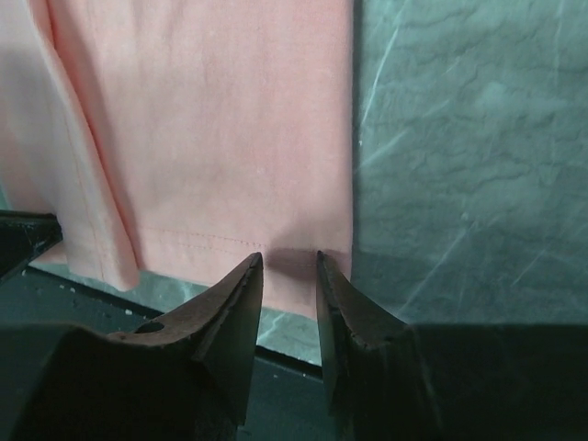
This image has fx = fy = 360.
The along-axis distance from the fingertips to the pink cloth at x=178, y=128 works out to 4.8 centimeters.
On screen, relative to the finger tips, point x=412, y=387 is lower.
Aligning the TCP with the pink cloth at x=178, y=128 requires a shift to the left.
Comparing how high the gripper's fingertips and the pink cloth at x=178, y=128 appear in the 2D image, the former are lower.
